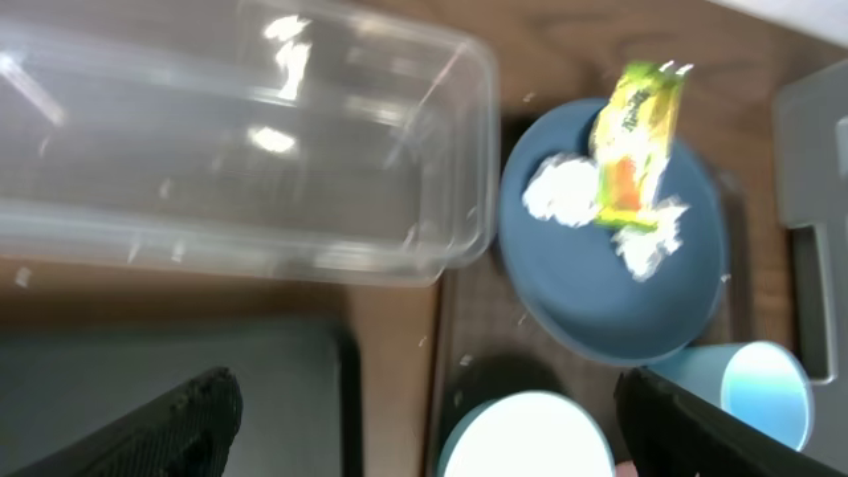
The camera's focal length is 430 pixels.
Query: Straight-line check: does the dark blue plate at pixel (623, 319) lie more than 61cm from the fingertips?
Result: No.
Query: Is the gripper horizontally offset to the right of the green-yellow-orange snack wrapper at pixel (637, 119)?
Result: No.
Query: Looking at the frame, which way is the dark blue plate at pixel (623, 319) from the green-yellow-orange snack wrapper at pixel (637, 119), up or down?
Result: Down.
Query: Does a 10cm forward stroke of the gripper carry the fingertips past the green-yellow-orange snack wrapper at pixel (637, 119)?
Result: No.
